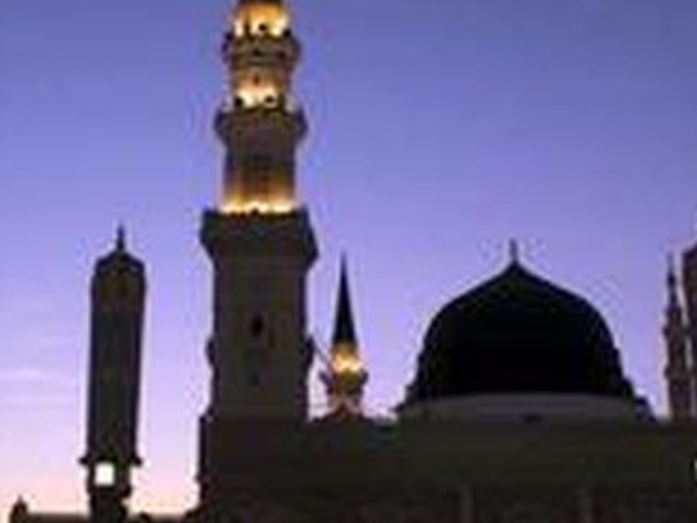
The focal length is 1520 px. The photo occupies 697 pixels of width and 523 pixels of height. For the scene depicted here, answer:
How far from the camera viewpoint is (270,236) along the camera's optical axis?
153 feet

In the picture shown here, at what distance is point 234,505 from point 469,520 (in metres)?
7.37

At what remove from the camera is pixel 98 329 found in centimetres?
3612

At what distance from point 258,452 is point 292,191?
824 centimetres

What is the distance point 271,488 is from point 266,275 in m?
6.62

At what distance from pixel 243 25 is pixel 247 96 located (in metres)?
2.53

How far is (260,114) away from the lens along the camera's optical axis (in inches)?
1817

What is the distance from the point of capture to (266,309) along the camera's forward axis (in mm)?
47145

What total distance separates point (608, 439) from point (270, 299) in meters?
12.1

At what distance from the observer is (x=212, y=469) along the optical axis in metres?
46.7

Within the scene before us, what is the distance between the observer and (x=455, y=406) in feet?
179

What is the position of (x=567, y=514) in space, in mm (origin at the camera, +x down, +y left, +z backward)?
(7990, -6899, -47759)

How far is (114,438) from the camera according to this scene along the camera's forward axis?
33.2 m

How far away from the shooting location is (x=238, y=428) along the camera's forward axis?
46980 mm

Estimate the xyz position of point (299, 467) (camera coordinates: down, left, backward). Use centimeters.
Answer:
(645, 152, -4711)

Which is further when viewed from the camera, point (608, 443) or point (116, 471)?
point (608, 443)

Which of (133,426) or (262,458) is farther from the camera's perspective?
(262,458)

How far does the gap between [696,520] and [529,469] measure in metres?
5.39

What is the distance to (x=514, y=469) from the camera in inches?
1918

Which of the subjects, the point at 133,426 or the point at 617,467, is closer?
the point at 133,426

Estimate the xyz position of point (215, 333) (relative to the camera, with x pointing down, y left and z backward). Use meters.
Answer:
(2.28, 4.20, -47.83)
